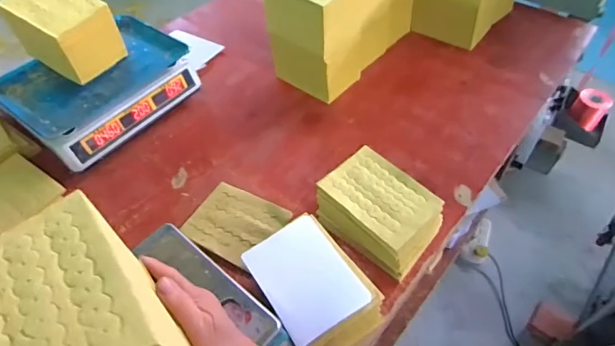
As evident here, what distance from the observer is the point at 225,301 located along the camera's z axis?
496mm

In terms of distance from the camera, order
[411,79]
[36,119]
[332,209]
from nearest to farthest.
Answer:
[332,209] < [36,119] < [411,79]

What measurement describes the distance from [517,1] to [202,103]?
86.2 centimetres

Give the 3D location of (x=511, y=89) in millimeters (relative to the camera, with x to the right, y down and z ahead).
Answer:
(430, -175, 838)

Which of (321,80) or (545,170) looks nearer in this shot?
(321,80)

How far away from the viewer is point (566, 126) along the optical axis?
68.93 inches

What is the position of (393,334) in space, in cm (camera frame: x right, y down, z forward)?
(23.1, 43.4, 106.8)

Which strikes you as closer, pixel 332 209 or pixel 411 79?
pixel 332 209

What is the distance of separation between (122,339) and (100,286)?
4.4cm

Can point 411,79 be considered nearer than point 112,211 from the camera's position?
No

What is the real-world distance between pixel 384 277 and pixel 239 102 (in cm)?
48.1

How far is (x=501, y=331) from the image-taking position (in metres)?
1.397

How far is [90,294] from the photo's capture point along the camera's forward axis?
272mm

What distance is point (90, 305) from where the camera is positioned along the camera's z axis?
10.50 inches

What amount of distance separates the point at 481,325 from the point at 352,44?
1.113 meters

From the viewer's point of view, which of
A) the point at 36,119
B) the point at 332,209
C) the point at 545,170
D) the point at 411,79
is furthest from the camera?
the point at 545,170

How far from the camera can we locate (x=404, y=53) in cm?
94.2

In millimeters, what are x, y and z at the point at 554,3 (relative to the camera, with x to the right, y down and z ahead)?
(670, -457, 1076)

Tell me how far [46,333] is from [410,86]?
0.793 metres

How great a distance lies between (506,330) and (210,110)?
49.93 inches

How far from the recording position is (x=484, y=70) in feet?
2.943

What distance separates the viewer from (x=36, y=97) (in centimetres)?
73.5

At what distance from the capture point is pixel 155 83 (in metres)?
0.777
